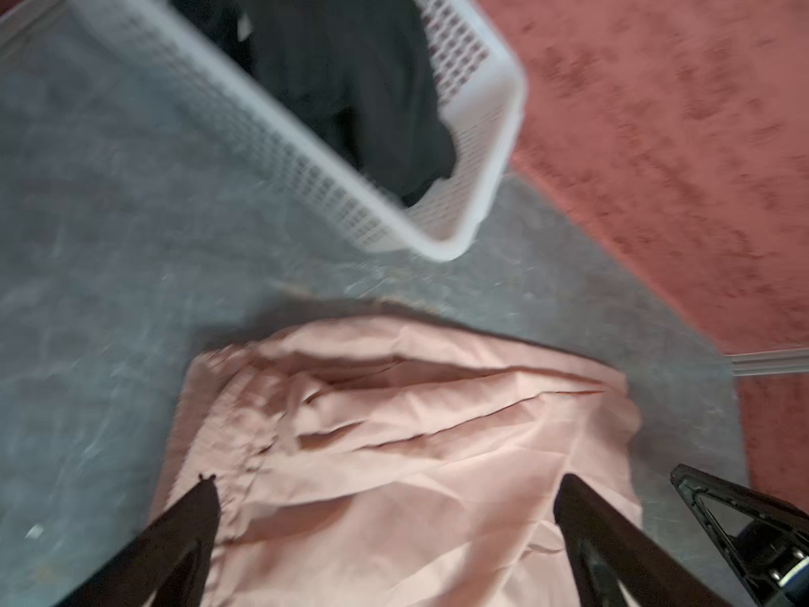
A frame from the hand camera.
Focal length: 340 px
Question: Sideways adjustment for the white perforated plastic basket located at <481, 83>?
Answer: right by 105 mm

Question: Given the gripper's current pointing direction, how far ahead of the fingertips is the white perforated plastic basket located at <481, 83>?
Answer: approx. 363 mm

